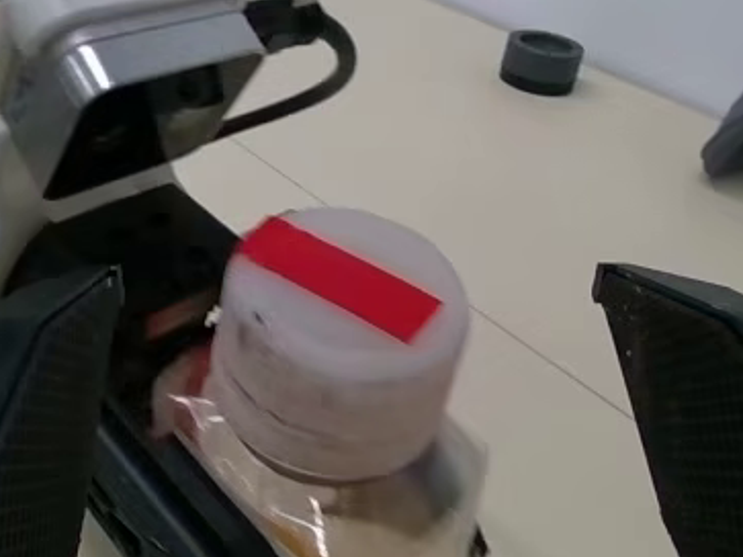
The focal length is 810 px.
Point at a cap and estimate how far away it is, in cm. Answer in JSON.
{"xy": [344, 316], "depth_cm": 12.3}
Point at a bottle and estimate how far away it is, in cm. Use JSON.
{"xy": [314, 406], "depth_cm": 12.0}
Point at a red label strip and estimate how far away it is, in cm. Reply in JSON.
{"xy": [332, 273], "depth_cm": 13.0}
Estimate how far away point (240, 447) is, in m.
0.134
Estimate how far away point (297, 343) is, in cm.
11.9
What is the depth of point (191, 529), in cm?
13.3
